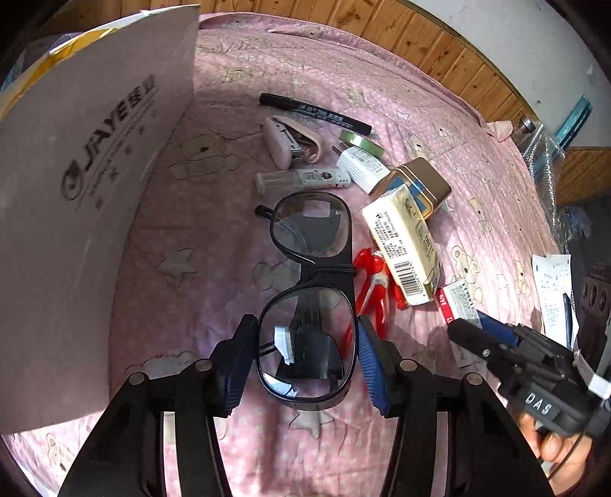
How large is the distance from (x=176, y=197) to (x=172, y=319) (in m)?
0.088

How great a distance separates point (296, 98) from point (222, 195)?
0.588 ft

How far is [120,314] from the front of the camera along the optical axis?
109 mm

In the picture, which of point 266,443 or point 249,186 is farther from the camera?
point 249,186

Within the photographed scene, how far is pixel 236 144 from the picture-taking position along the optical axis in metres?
0.185

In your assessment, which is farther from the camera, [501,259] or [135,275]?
[501,259]

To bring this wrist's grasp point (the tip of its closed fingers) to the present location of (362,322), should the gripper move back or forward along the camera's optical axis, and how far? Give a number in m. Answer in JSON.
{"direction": "back", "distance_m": 0.022}

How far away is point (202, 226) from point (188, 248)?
0.063ft

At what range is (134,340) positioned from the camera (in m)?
0.106

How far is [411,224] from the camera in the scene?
5.47 inches

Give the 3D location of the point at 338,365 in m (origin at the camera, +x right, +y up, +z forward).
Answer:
(0.017, -0.055, 0.112)

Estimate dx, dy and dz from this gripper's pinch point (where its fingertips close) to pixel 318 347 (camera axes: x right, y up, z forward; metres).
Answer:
(0.007, -0.011, -0.015)

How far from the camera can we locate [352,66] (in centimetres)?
36.6

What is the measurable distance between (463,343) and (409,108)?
40.2 centimetres

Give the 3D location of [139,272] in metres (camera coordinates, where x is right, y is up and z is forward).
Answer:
(-0.106, -0.008, 0.123)

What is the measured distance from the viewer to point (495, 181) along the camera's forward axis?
34.9 centimetres

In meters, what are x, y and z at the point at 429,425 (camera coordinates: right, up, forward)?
(0.035, -0.046, 0.046)

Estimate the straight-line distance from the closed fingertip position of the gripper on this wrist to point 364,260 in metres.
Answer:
0.064

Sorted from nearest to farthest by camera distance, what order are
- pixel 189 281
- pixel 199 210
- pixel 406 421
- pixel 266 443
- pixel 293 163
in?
pixel 406 421
pixel 266 443
pixel 189 281
pixel 199 210
pixel 293 163

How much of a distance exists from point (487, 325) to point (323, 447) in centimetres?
16.5

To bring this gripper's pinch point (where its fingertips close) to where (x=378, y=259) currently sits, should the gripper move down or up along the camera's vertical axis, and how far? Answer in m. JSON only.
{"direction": "up", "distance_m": 0.034}

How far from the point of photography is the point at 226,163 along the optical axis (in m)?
0.174

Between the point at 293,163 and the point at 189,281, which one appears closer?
the point at 189,281

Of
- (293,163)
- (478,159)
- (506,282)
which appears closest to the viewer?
(293,163)

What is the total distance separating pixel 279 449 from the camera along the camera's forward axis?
104mm

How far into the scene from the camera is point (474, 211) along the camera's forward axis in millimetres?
258

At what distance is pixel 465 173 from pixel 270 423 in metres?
0.409
